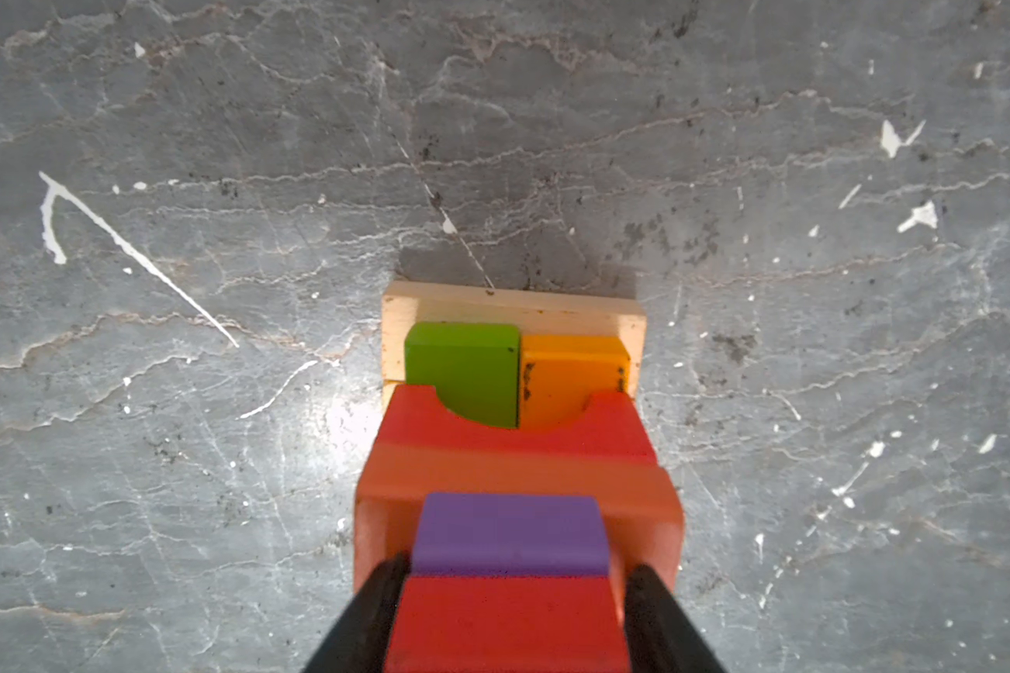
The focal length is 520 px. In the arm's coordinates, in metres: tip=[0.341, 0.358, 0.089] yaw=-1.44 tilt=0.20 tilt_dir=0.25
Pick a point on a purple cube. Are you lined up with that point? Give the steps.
Purple cube: pixel (482, 533)
Spot straight below the gripper: (515, 390)
Offset right in the image ≈ -0.004 m
Offset up in the image ≈ 0.017 m, after correcting for the viewing angle (in raw pixels, the point is below the landing spot)
Image right, in the arm's axes = (cos(yaw), sin(yaw)) = (cos(-1.44), sin(-1.44)) = (0.130, -0.991)
Image up, in the arm's axes = (-sin(yaw), cos(yaw)) = (0.991, 0.130)
Move = offset right × image right + offset up × image up = -0.004 × (0.130, -0.991) + 0.017 × (0.991, 0.130) = (0.016, 0.006) m
Target = tip + move = (0.341, 0.358) + (0.016, 0.006) = (0.357, 0.364) m
Length of the move = √(0.016² + 0.006²) = 0.017 m
Lined up (within 0.02 m)? 0.017 < 0.02, so yes
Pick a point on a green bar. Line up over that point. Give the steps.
Green bar: pixel (462, 358)
Spot straight below the gripper: (515, 390)
Offset right in the image ≈ -0.013 m
Offset up in the image ≈ 0.023 m
Image right, in the arm's axes = (cos(yaw), sin(yaw)) = (cos(-1.44), sin(-1.44)) = (0.130, -0.991)
Image up, in the arm's axes = (-sin(yaw), cos(yaw)) = (0.991, 0.130)
Move = offset right × image right + offset up × image up = -0.013 × (0.130, -0.991) + 0.023 × (0.991, 0.130) = (0.021, 0.016) m
Target = tip + move = (0.341, 0.358) + (0.021, 0.016) = (0.362, 0.374) m
Length of the move = √(0.021² + 0.016²) = 0.026 m
Lined up already (within 0.02 m)? 0.026 ≥ 0.02, so no
